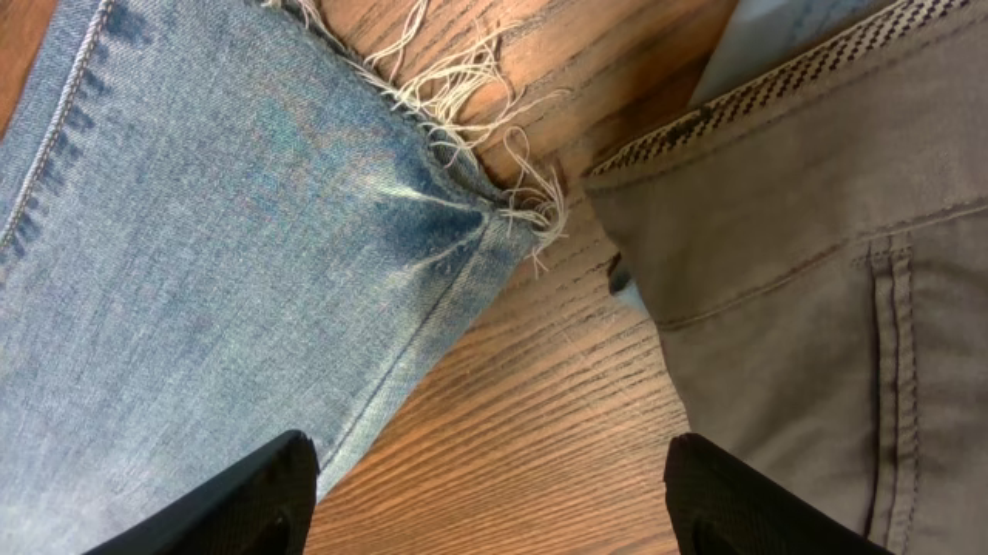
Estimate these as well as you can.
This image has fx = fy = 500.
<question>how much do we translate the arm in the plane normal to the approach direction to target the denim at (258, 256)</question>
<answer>Left by 7.1 cm, up by 1.3 cm.</answer>
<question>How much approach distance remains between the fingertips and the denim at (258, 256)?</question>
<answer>7.0 cm.</answer>
